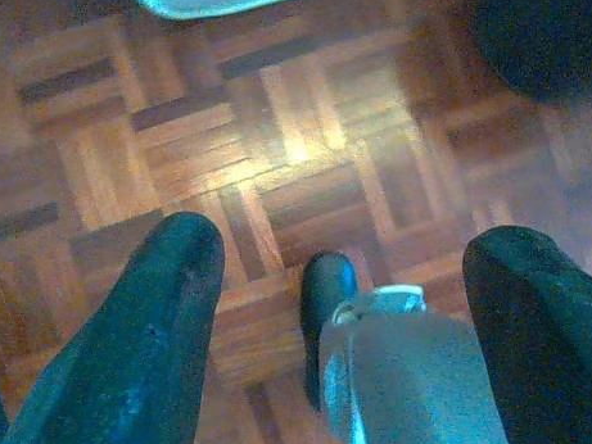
Quick one: depth of point (181, 80) (centimeters)? Round it.

About 66 centimeters.

I want to know how far point (320, 69) is from point (93, 356). In centimeters, please. Round it.

About 63 centimeters.

Please give distance of point (218, 218) from point (513, 273). In centimeters, please. Round it.

About 59 centimeters.

How far from the camera would you say point (218, 218) is (centimeters)? Round it.

About 66 centimeters.

How far is point (304, 427) from me, looking through this camera (centimeters)? Round it.

About 66 centimeters.

Need the closer of point (320, 69) and point (93, 356) to the camera.

Point (93, 356).

Do you think point (21, 51) or point (513, 273) is closer to the camera?

Point (513, 273).

